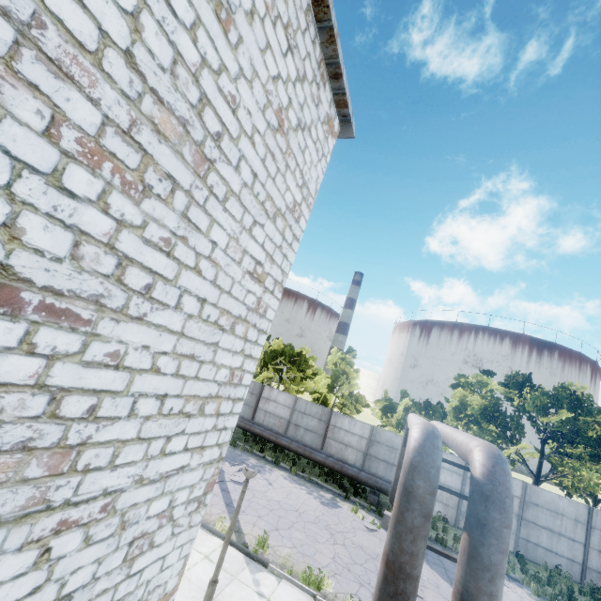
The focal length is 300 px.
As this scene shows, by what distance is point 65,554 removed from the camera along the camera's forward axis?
296 centimetres

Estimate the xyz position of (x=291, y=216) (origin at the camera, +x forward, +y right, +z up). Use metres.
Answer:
(5.71, -0.17, 1.60)

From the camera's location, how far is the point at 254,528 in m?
10.5

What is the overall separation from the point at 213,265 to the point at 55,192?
6.28 ft

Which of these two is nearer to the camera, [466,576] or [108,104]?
[108,104]

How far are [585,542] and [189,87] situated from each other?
24966 mm

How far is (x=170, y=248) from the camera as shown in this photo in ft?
10.9

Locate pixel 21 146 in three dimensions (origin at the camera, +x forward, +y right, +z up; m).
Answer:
(2.04, -1.89, 1.04)

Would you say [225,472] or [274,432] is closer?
[225,472]

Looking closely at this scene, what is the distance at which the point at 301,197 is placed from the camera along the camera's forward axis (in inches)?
234

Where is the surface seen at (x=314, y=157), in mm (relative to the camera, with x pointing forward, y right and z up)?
(6047, 274, 2882)

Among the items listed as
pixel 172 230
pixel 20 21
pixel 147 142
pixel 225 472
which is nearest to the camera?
pixel 20 21

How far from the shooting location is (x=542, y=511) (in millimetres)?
16391

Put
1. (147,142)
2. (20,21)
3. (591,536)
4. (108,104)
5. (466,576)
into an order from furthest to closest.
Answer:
1. (591,536)
2. (466,576)
3. (147,142)
4. (108,104)
5. (20,21)

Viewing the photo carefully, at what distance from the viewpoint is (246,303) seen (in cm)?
494

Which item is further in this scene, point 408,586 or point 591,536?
point 591,536

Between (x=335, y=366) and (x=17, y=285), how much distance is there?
80.0 feet

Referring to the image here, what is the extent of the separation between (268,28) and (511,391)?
23.6 metres

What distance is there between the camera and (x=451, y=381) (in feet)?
246

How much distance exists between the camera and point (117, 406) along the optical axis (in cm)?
314

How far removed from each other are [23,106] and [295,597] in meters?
10.9

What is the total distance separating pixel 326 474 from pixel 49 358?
19.7m

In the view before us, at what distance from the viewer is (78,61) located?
7.30 feet
